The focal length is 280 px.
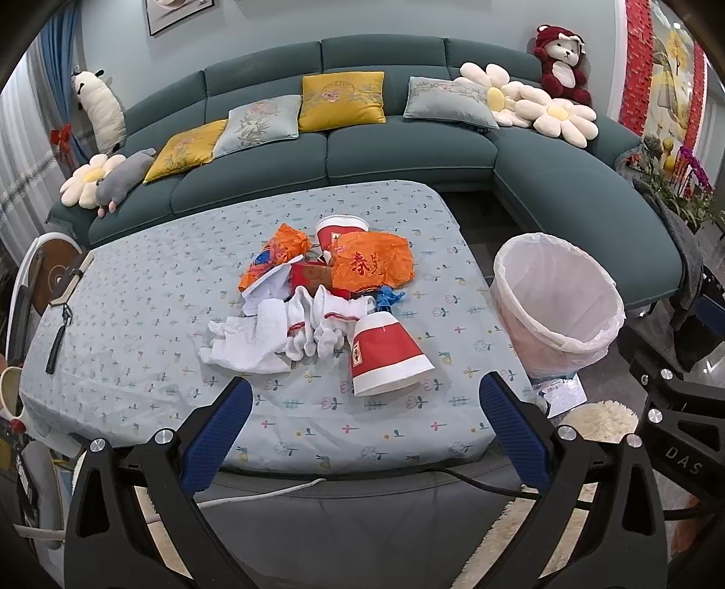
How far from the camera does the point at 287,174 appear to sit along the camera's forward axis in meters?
0.955

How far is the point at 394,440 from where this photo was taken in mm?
268

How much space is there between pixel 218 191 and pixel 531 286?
109.7 centimetres

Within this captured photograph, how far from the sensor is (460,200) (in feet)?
4.398

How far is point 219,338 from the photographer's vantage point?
1.195 feet

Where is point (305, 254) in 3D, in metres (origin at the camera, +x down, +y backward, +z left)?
(-0.069, -0.475, 0.100)

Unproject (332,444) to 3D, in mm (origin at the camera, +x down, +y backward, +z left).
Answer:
(162, -269, 33)

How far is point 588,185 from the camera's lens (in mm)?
676

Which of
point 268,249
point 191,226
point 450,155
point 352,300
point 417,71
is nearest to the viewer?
point 352,300

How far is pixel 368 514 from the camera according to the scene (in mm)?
214

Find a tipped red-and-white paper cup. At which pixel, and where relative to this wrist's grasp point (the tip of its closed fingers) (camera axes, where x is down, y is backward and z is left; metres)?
(385, 356), offset (0.032, -0.166, -0.024)

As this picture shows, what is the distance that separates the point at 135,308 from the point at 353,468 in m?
0.507

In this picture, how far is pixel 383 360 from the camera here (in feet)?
0.961

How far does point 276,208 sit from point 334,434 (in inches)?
19.93

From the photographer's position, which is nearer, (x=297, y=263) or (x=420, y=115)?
(x=297, y=263)

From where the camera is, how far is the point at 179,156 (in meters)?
0.995

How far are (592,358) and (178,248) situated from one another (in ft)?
2.712

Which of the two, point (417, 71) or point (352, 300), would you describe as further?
point (417, 71)
